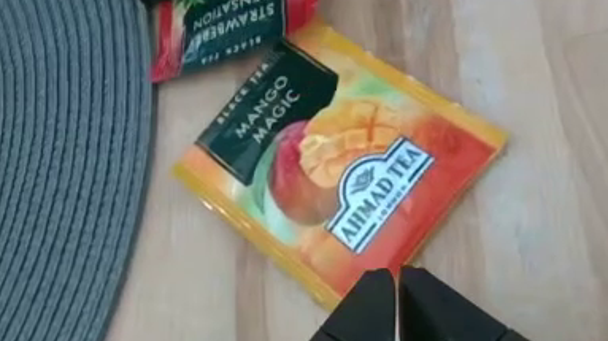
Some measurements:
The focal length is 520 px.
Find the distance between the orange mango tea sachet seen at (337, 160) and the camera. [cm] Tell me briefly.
Looks like 14.5 centimeters.
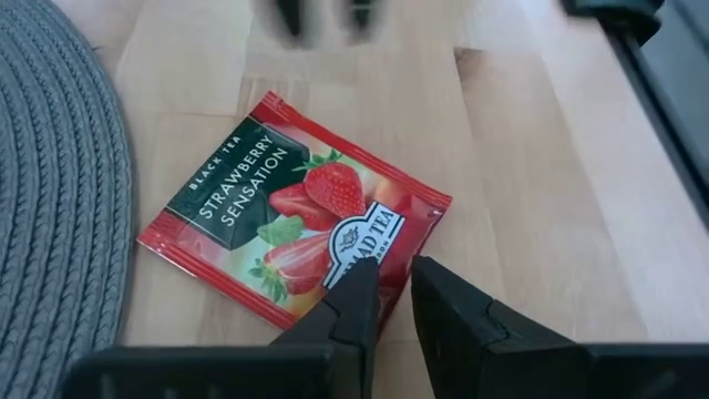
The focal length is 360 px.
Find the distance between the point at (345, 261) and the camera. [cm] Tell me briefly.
Looks like 10.8 centimeters.
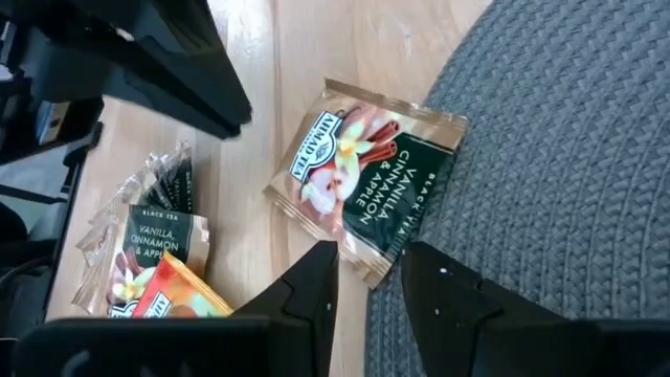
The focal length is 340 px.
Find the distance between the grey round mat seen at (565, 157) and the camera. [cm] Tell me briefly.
Looks like 10.3 centimeters.
